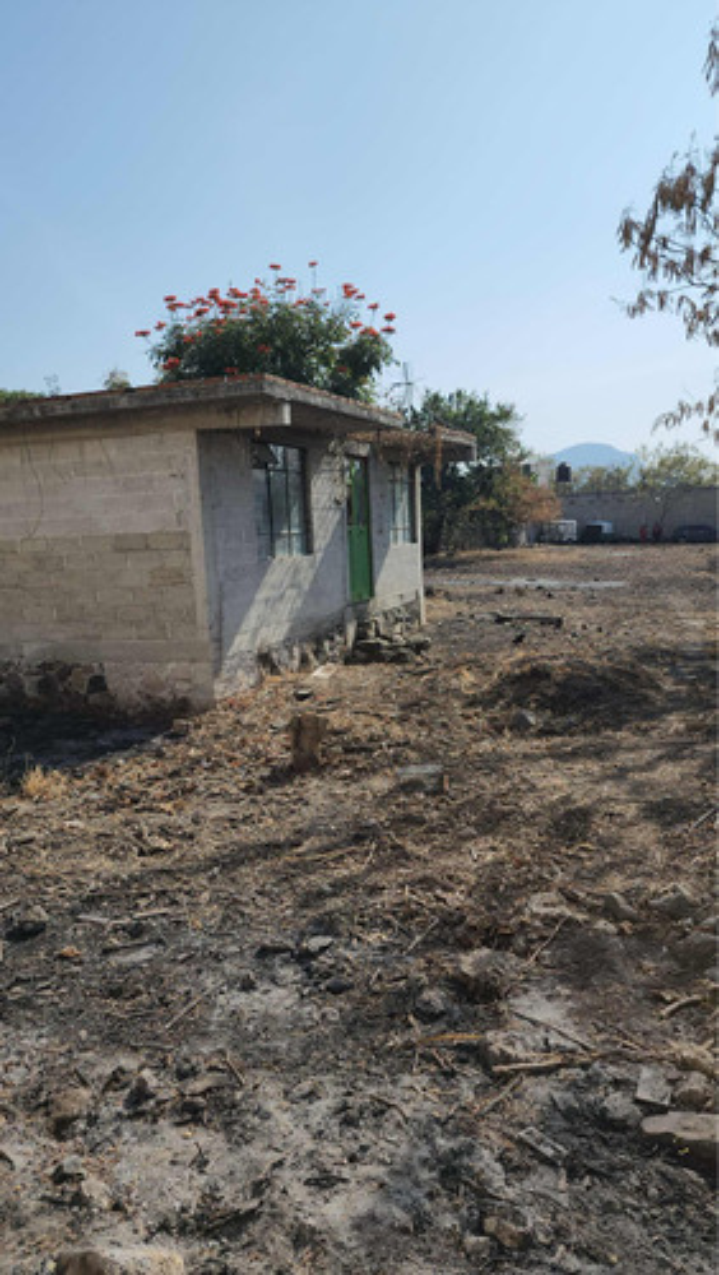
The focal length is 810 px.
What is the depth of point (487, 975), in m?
3.551
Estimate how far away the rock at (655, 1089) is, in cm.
276.2
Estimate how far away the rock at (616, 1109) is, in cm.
269.9
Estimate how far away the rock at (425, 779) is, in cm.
615.6
